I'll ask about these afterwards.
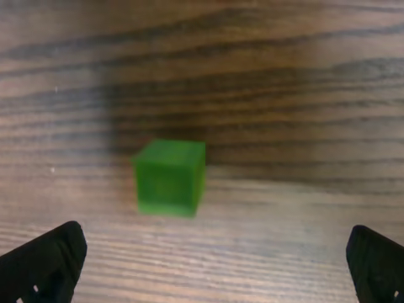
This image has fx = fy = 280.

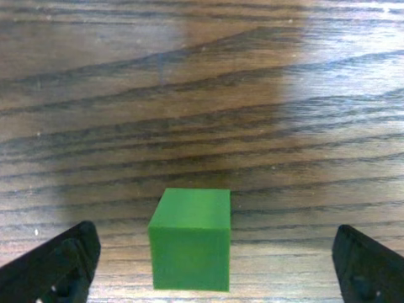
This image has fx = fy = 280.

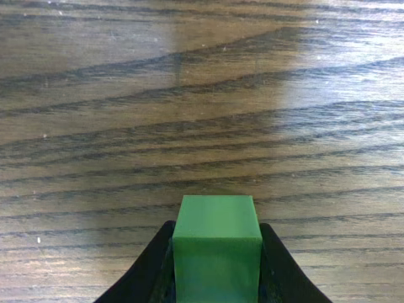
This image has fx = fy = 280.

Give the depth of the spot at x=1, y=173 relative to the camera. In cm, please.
~10.7 centimeters
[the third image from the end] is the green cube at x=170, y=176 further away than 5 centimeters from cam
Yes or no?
yes
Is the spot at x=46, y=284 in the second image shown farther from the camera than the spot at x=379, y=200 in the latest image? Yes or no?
no
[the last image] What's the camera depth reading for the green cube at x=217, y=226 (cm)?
~8.1 centimeters
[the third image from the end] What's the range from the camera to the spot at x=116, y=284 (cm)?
~17.8 centimeters
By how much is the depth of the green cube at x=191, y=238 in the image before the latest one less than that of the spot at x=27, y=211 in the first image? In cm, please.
8.1 centimeters
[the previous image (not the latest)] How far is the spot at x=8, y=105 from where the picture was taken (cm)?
~10.5 centimeters
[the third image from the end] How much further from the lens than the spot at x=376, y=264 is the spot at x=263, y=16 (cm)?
~3.1 centimeters
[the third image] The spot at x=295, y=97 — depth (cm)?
~9.0 centimeters
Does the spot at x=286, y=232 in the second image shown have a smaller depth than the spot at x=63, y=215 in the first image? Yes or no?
yes
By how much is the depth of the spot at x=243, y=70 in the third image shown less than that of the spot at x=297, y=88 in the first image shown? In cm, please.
2.8 centimeters
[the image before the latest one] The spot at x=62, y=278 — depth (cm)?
~7.9 centimeters
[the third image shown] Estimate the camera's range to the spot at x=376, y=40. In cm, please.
~8.3 centimeters
